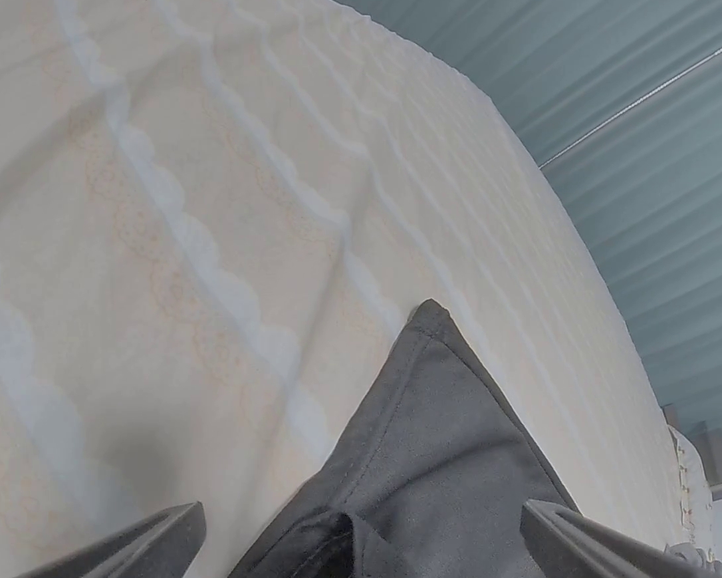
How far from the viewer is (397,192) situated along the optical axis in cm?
27.4

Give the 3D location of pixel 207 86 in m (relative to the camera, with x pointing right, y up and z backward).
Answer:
(-0.091, 0.124, -0.185)

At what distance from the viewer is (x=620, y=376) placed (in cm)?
61.3

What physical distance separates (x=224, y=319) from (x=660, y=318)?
180.7 centimetres

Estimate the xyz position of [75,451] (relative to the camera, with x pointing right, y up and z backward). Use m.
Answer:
(-0.083, -0.044, -0.074)

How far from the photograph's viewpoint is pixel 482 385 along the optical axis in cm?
20.5

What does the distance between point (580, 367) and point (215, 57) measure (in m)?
0.51

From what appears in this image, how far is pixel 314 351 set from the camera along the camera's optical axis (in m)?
0.15

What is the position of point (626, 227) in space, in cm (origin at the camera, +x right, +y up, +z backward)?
(110.1, 29.2, -123.2)

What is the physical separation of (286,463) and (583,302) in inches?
26.76

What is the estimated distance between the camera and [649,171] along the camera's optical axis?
111.4cm

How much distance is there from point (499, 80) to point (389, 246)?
1475mm

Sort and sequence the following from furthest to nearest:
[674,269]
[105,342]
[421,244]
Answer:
[674,269]
[421,244]
[105,342]

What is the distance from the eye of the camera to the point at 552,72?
3.861 ft

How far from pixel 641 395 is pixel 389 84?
3.189 feet

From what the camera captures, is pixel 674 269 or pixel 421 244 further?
pixel 674 269

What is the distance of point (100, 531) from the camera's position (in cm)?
6.7

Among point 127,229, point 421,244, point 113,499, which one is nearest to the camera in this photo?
point 113,499

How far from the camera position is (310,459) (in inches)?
4.84

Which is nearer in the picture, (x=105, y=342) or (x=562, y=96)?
(x=105, y=342)

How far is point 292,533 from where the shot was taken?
0.10 m

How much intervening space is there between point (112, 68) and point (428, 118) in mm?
386

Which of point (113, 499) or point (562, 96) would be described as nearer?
point (113, 499)
